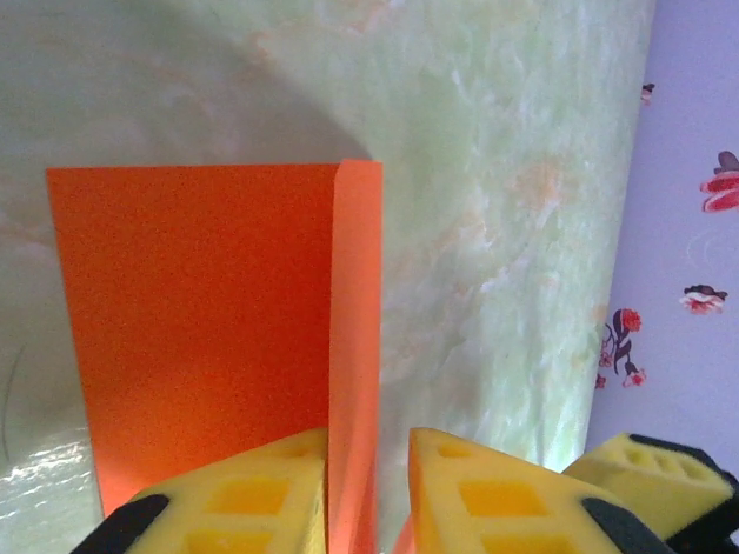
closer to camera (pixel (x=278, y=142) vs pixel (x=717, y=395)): pixel (x=278, y=142)
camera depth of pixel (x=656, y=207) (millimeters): 577
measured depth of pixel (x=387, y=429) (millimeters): 195
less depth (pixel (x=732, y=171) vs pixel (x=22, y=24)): pixel (x=22, y=24)
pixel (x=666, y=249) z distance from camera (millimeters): 572
